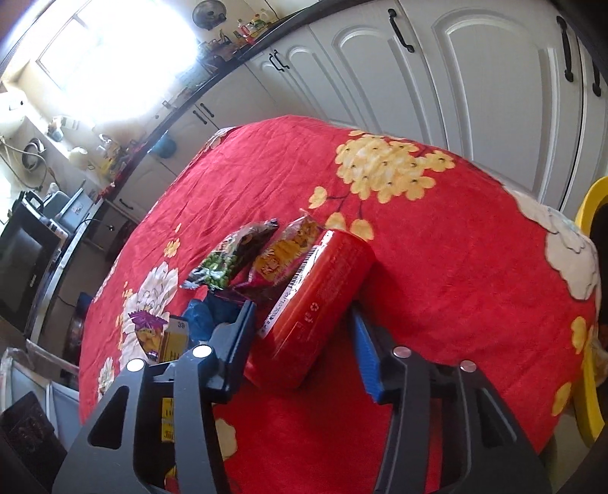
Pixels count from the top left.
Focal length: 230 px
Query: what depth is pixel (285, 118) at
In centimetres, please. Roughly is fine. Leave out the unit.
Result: 28
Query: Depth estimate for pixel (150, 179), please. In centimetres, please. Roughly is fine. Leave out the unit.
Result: 123
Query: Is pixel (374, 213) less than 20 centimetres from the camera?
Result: yes
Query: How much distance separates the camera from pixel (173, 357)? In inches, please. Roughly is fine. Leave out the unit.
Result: 5
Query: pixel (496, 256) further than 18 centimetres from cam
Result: no
